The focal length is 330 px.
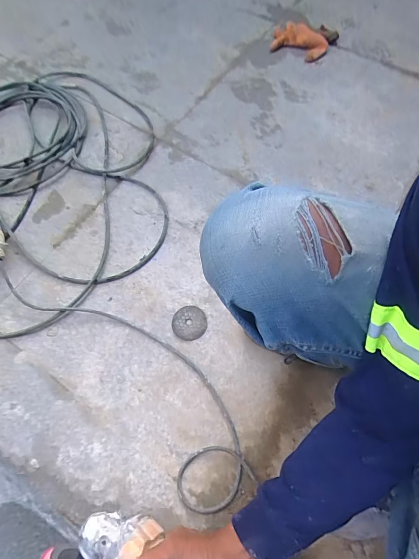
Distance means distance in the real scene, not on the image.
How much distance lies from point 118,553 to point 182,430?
0.715 feet

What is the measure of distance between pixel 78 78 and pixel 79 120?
181 millimetres

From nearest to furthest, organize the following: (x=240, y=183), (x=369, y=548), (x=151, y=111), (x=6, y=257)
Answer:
(x=369, y=548)
(x=6, y=257)
(x=240, y=183)
(x=151, y=111)

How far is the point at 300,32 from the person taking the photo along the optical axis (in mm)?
1025

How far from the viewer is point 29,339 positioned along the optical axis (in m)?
0.665

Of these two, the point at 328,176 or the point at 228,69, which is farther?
the point at 228,69

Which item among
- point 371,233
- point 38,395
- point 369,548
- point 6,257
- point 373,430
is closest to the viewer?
point 371,233

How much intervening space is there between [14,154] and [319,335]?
0.880 meters

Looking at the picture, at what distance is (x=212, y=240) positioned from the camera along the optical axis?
27.4 cm

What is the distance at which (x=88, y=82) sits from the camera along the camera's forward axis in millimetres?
926

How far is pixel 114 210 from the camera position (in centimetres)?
78.0

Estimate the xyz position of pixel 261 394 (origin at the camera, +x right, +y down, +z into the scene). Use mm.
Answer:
(97, 214, 624)

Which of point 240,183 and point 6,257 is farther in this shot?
point 240,183

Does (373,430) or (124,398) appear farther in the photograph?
(124,398)

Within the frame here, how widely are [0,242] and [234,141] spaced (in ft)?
1.971

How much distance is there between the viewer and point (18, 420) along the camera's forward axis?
60.8 centimetres

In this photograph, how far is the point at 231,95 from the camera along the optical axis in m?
0.938

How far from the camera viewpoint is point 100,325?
67.7 cm

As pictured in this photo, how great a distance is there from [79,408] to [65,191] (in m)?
0.495

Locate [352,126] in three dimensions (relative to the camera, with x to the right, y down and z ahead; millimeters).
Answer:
(374, -400, 871)

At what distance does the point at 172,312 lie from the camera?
2.271 ft

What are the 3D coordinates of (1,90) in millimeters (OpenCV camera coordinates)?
(-574, -520, 909)

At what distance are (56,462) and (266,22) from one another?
4.236ft
